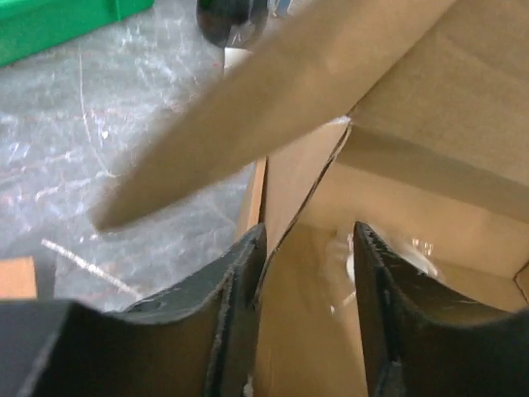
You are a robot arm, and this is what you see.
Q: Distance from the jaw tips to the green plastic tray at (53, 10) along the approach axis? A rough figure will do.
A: 19 cm
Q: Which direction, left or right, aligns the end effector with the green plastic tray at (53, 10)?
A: Left
